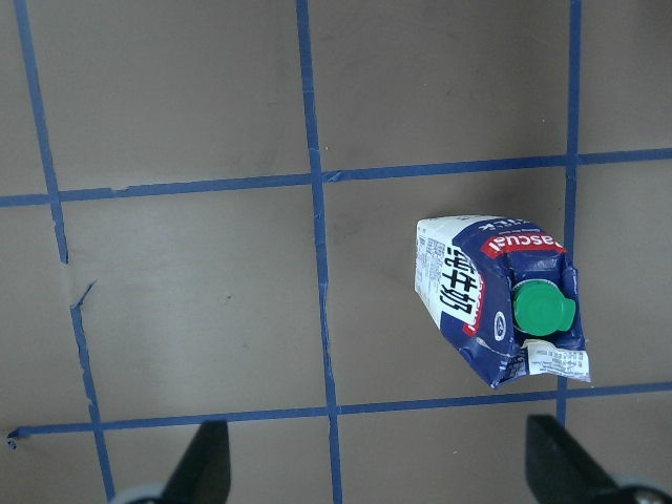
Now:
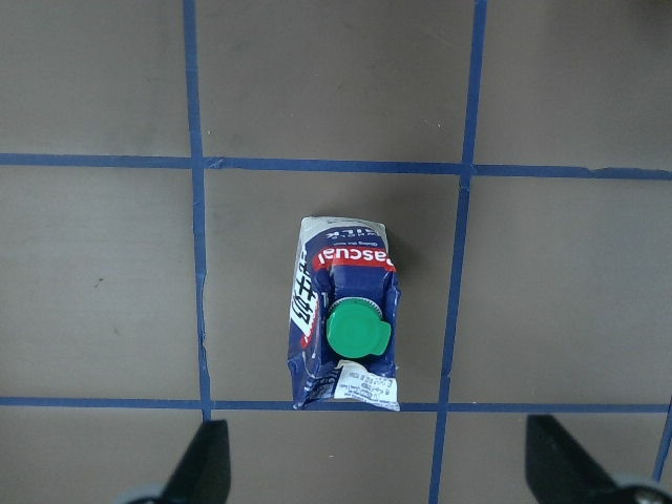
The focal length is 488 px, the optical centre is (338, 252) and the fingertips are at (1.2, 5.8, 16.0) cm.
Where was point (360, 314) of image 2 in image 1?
[545, 293]
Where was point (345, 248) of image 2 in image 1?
[513, 235]
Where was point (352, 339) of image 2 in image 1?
[539, 318]
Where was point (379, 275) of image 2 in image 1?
[552, 257]
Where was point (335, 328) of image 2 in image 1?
[522, 309]
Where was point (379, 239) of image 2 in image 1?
[537, 226]
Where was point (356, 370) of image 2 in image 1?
[542, 347]
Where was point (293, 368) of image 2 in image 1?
[468, 354]
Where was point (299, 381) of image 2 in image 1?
[484, 364]
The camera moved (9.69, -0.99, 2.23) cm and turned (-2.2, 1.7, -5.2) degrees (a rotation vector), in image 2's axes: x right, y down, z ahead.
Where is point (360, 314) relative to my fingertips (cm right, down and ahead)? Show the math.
Same point in image 1: (545, 293)
Lens distortion: small
With the camera's turn undone = (545, 293) rotated by (2.2, -1.7, 5.2) degrees = (524, 291)
Parallax in x = 524 - 360 = 164 px
Pixels from centre = 524 - 338 = 186 px
Depth = (focal length * move right - pixels from centre * move ahead) / parallax = (488 * 9.69 - 186 * 2.23) / 164 = (4728.72 - 414.78) / 164 = 4313.94 / 164 = 26.3 cm
Right of the camera = (x - centre x) * depth / focal length = (360 - 338) * 26.3 / 488 = 1.2 cm
Down from the camera = (y - centre y) * depth / focal length = (314 - 252) * 26.3 / 488 = 3.3 cm
Offset = (right, down, depth) - fingertips = (1.2, 3.3, 26.3) - (1.2, 5.8, 16.0) = (0.0, -2.5, 10.3) cm
Between the fingers? no
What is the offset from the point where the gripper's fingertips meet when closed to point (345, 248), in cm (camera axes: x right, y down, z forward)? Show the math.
Same point in image 1: (513, 235)
Lens distortion: small
With the camera's turn undone = (513, 235) rotated by (2.2, -1.7, 5.2) degrees = (499, 232)
Parallax in x = 499 - 345 = 154 px
Pixels from centre = 499 - 338 = 161 px
Depth = (focal length * move right - pixels from centre * move ahead) / parallax = (488 * 9.69 - 161 * 2.23) / 154 = (4728.72 - 359.03) / 154 = 4369.69 / 154 = 28.4 cm
Right of the camera = (x - centre x) * depth / focal length = (345 - 338) * 28.4 / 488 = 0.4 cm
Down from the camera = (y - centre y) * depth / focal length = (248 - 252) * 28.4 / 488 = -0.2 cm
Offset = (right, down, depth) - fingertips = (0.4, -0.2, 28.4) - (1.2, 5.8, 16.0) = (-0.8, -6.0, 12.4) cm
Between the fingers? no
